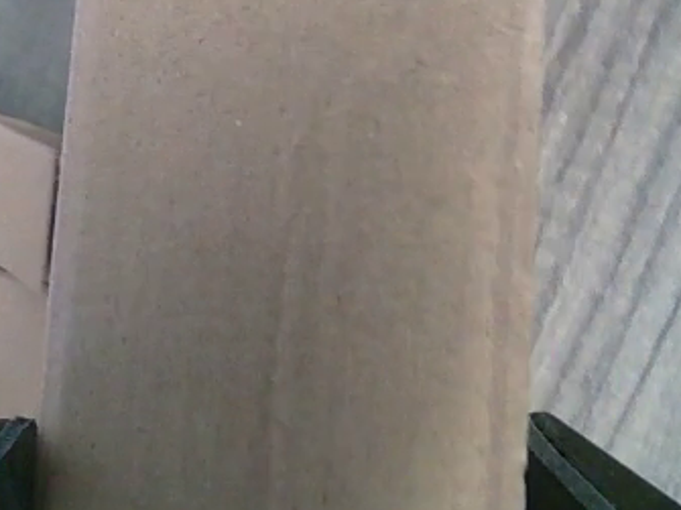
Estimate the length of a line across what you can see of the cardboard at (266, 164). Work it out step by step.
Physical span: about 4.8 cm
Opposite edges: (63, 155), (536, 176)
Span in pixels = sqrt((536 - 63)^2 + (176 - 155)^2) = 473 px
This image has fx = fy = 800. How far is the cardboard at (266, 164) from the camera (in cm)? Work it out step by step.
Distance from the camera = focal length * physical span / span in pixels = 800 * 4.8 / 473 = 8.1 cm
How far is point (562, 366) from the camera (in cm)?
24.5
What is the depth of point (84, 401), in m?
0.082
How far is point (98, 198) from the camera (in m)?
0.084
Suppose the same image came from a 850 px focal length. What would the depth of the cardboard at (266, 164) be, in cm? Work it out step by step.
Distance from the camera = focal length * physical span / span in pixels = 850 * 4.8 / 473 = 8.6 cm
